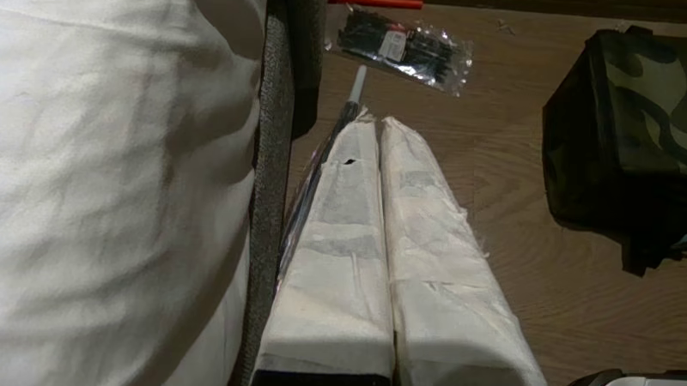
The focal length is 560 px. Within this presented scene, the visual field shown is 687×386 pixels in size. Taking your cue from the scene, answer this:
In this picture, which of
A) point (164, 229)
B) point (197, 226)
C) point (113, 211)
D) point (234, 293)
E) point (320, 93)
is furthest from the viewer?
point (320, 93)

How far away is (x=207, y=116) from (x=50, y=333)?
14.6 centimetres

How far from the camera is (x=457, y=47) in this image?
878 millimetres

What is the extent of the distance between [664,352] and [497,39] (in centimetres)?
50.4

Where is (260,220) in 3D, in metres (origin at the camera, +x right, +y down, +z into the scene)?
(-0.073, 0.024, 0.483)

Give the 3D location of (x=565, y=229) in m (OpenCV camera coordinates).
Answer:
(0.306, 0.050, 0.789)

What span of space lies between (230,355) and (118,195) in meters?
0.176

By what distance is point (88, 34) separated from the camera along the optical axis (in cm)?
21.2

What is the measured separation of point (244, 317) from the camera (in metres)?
0.428

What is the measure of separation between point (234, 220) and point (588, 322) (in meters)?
0.566

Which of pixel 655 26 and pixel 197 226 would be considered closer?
pixel 197 226

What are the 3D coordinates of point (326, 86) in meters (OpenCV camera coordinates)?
(-0.029, -0.165, 0.855)

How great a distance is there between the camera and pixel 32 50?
0.199 meters

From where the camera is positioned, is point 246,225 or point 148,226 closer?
point 148,226

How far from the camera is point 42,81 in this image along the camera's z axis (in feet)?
0.649

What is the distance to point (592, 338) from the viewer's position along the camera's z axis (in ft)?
2.430

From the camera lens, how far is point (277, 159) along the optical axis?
0.569m

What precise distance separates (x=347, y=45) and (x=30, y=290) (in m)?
0.742

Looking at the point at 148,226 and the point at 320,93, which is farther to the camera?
the point at 320,93

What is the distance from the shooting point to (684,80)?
2.164 ft

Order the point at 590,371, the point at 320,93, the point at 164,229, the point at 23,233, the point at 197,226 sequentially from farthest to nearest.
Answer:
1. the point at 320,93
2. the point at 590,371
3. the point at 197,226
4. the point at 164,229
5. the point at 23,233

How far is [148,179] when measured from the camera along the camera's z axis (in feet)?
0.742

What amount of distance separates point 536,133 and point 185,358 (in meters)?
0.685
